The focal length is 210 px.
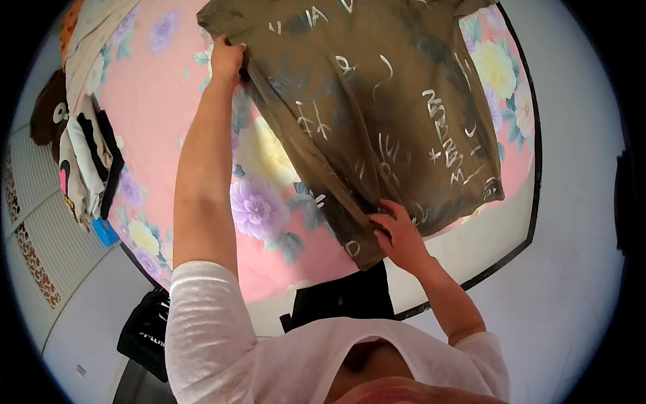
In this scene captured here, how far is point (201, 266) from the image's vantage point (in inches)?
6.85

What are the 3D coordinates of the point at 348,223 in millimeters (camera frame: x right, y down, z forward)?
(72, 47, 459)

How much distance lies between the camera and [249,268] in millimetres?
540

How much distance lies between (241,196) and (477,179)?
576mm

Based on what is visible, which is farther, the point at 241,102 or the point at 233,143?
the point at 233,143

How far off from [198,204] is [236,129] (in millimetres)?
239

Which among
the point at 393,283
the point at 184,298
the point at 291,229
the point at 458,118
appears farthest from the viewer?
the point at 393,283

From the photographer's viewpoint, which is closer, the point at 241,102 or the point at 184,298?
the point at 184,298

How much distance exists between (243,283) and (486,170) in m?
0.757

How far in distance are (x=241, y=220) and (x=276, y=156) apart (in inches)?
7.09

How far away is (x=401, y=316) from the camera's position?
1335 millimetres

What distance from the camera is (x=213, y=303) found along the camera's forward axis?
6.22 inches

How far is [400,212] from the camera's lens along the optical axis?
0.350 metres

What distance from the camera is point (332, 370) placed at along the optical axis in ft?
0.531

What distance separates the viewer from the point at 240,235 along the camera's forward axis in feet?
1.594

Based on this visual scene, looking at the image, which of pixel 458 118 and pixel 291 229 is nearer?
pixel 458 118

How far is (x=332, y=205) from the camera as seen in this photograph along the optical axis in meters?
0.442

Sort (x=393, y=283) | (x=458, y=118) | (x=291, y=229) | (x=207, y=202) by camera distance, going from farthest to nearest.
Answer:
(x=393, y=283) → (x=291, y=229) → (x=458, y=118) → (x=207, y=202)

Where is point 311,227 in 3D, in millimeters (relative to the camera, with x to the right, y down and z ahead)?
(-9, 56, 468)

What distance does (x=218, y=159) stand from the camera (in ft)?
0.801

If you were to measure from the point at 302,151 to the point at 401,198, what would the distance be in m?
0.230

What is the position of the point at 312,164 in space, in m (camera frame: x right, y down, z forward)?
(-0.007, -0.069, 0.371)

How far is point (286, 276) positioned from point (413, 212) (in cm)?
38.0
